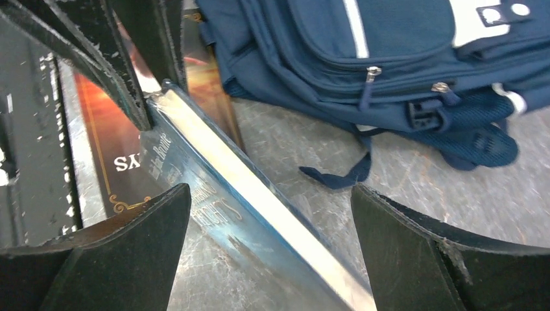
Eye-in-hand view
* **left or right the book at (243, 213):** Left.
